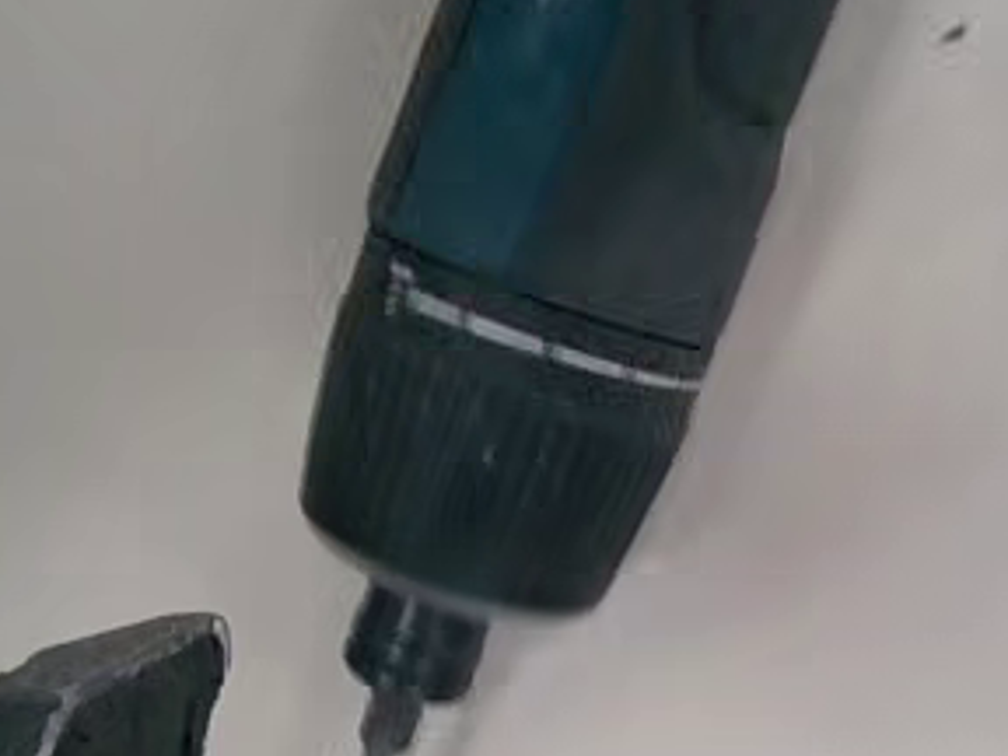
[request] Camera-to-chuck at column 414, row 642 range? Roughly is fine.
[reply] 15 cm
